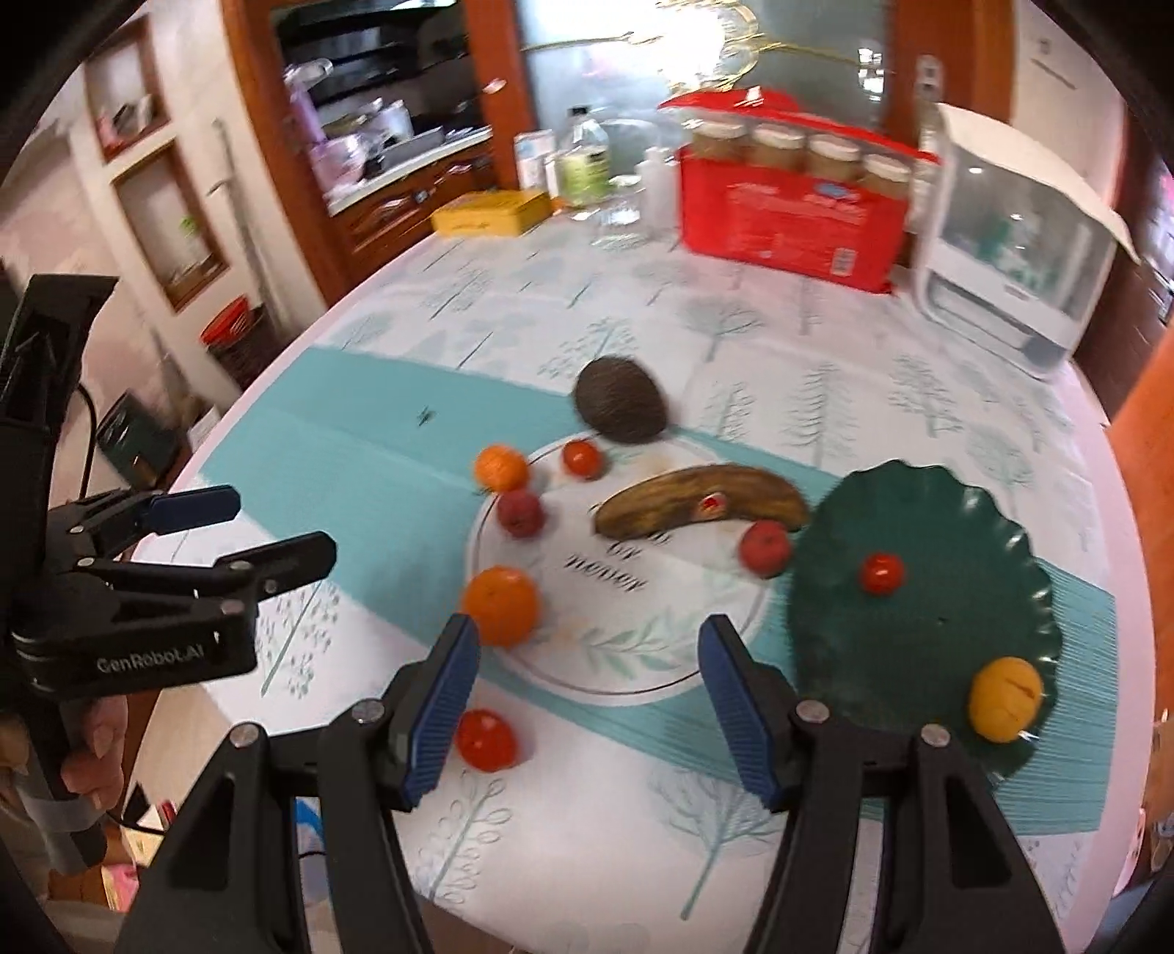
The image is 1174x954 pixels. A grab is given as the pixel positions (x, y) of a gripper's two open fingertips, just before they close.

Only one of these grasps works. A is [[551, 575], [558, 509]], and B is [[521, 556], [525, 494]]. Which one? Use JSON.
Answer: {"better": "B", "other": "slips"}

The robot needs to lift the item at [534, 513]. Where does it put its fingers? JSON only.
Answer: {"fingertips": [[487, 530], [559, 524]]}

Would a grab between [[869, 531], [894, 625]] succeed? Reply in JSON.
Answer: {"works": true}

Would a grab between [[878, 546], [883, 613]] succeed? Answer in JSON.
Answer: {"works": true}

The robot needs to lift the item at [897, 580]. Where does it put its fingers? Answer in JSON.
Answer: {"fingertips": [[855, 550], [900, 606]]}

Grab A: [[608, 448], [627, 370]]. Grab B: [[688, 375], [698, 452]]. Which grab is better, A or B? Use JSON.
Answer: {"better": "A", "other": "misses"}

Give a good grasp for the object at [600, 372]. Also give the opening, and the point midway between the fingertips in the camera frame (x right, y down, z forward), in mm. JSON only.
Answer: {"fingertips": [[569, 399], [674, 407]], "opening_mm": 79, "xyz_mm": [24, -76, 325]}

